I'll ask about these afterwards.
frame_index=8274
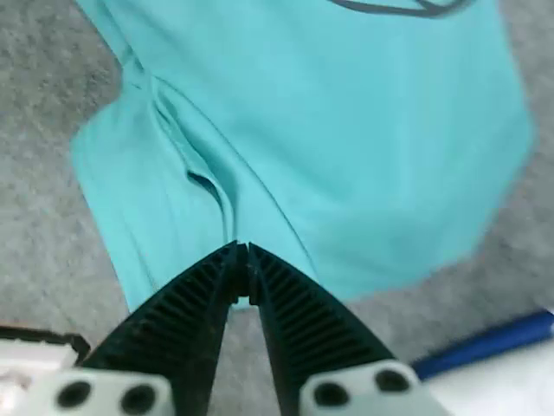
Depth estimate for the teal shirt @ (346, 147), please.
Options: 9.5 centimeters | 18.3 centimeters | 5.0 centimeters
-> 18.3 centimeters
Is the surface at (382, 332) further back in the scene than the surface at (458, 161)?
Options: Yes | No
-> Yes
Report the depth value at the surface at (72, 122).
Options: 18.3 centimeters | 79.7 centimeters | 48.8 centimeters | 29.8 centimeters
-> 18.3 centimeters
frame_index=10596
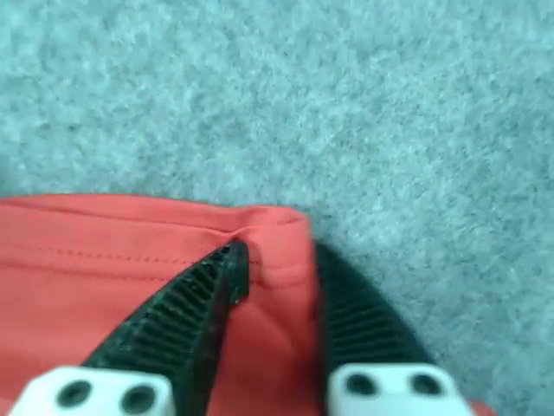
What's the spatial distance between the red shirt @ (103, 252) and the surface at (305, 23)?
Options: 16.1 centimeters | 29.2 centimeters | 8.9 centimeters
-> 8.9 centimeters
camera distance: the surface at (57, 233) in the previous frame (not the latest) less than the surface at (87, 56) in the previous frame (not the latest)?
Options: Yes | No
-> No
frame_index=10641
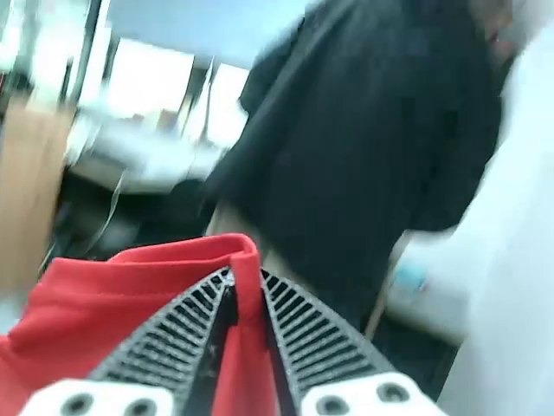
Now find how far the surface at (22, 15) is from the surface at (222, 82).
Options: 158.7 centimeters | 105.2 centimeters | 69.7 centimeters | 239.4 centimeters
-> 105.2 centimeters
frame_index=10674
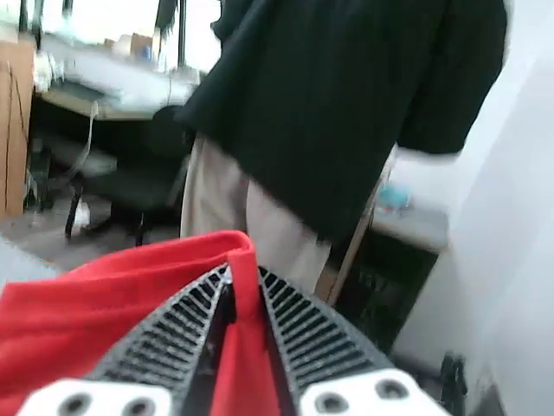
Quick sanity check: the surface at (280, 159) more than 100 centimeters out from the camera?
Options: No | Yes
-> No
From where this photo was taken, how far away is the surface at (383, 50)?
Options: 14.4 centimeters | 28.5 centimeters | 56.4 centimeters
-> 56.4 centimeters
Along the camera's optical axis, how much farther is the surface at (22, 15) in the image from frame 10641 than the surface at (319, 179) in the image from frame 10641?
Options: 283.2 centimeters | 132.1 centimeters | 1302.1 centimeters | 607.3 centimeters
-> 132.1 centimeters
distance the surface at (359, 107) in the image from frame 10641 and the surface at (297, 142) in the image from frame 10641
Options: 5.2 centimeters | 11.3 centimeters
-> 11.3 centimeters
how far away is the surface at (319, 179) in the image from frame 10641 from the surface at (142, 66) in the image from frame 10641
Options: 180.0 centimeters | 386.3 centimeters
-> 180.0 centimeters
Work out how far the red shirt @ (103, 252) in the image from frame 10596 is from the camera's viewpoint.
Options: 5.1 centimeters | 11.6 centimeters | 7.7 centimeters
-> 11.6 centimeters
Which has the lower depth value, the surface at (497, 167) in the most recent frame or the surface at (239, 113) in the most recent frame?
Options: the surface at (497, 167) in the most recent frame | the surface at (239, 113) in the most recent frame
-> the surface at (239, 113) in the most recent frame
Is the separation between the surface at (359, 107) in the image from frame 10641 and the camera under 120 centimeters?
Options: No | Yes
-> Yes
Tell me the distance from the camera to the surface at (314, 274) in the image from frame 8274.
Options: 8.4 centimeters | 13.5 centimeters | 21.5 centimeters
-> 21.5 centimeters
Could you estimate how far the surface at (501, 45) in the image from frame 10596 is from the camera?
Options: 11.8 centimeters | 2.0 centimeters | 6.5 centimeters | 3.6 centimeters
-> 11.8 centimeters
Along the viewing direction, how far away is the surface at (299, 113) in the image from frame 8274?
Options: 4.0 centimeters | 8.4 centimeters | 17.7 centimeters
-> 17.7 centimeters
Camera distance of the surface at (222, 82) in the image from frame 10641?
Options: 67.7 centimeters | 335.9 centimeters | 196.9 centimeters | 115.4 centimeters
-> 196.9 centimeters
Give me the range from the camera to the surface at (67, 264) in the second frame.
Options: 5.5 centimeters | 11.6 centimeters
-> 11.6 centimeters
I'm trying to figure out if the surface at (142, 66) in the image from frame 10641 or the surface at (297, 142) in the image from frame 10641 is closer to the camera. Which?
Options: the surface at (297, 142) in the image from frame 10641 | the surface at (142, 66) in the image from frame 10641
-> the surface at (297, 142) in the image from frame 10641
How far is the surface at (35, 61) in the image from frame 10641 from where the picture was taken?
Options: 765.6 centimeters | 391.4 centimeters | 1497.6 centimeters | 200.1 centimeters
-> 200.1 centimeters
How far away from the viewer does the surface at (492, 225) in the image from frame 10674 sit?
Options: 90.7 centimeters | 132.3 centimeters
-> 132.3 centimeters
